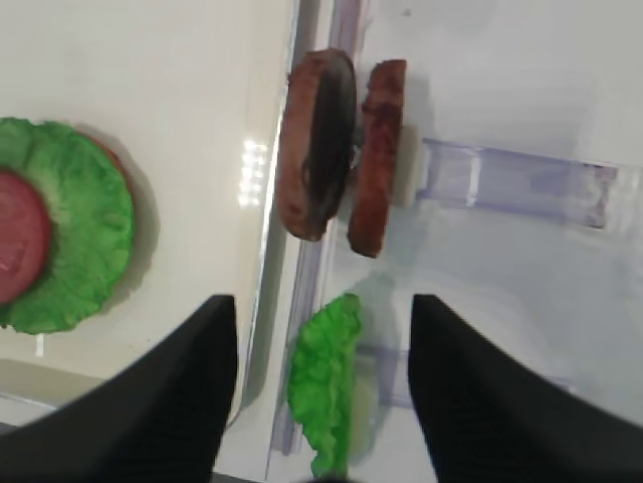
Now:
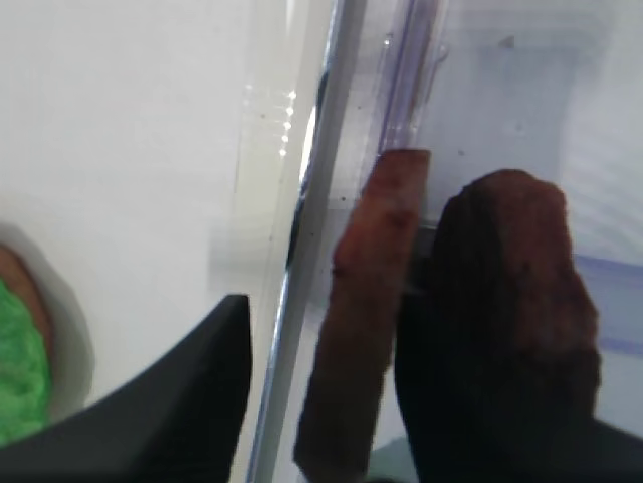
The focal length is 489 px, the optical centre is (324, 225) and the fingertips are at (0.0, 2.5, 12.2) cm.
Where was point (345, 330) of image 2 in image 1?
[292, 104]
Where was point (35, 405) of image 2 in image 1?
[124, 238]
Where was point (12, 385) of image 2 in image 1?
[111, 227]
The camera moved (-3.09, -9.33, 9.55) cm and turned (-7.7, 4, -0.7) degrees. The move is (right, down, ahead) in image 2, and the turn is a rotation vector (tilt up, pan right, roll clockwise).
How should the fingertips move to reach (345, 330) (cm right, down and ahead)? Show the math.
Same point in image 1: (292, 104)
Lens distortion: small
With the camera's turn undone = (292, 104) rotated by (7.7, -4, 0.7) degrees = (257, 30)
Parallax in y = 30 - 330 = -300 px
Pixels from centre = 30 - 225 = -195 px
Depth = (focal length * move down - pixels from centre * move ahead) / parallax = (489 * (-9.33) - (-195) * 9.55) / (-300) = (-4562.37 - (-1862.25)) / (-300) = -2700.12 / (-300) = 9.0 cm
Right of the camera = (x - centre x) * depth / focal length = (345 - 324) * 9.0 / 489 = 0.4 cm
Down from the camera = (y - centre y) * depth / focal length = (330 - 225) * 9.0 / 489 = 1.9 cm
Offset = (right, down, depth) - fingertips = (0.4, 1.9, 9.0) - (0.0, 2.5, 12.2) = (0.4, -0.6, -3.2) cm
If I closed now, would that point be between the fingertips? maybe
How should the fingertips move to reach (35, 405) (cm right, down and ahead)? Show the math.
Same point in image 1: (124, 238)
Lens distortion: small
With the camera's turn undone = (124, 238) rotated by (7.7, -4, 0.7) degrees = (82, 169)
Parallax in y = 169 - 405 = -236 px
Pixels from centre = 169 - 225 = -56 px
Depth = (focal length * move down - pixels from centre * move ahead) / parallax = (489 * (-9.33) - (-56) * 9.55) / (-236) = (-4562.37 - (-534.8)) / (-236) = -4027.57 / (-236) = 17.1 cm
Right of the camera ~ -10.0 cm
Down from the camera ~ 6.2 cm
Offset = (right, down, depth) - fingertips = (-10.0, 6.2, 17.1) - (0.0, 2.5, 12.2) = (-10.0, 3.7, 4.9) cm
If I closed now, would that point be between the fingertips? no
